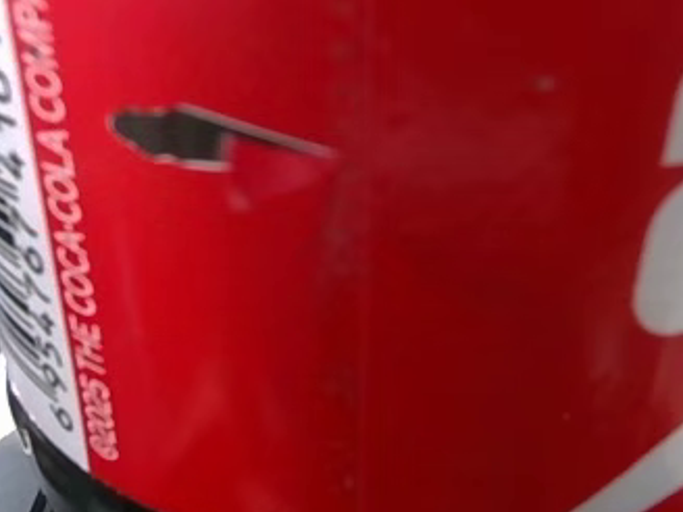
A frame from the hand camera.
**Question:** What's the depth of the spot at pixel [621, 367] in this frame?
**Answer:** 5.4 centimeters

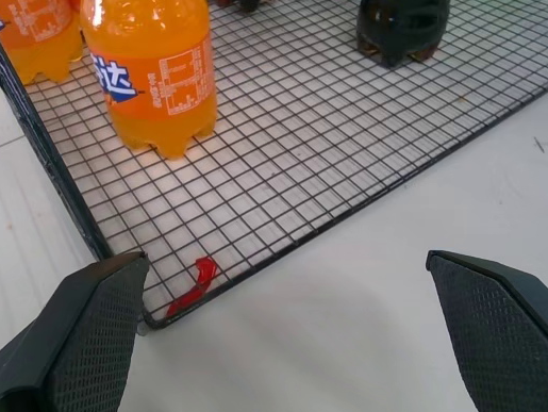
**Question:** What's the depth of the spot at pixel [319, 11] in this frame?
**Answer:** 35.9 centimeters

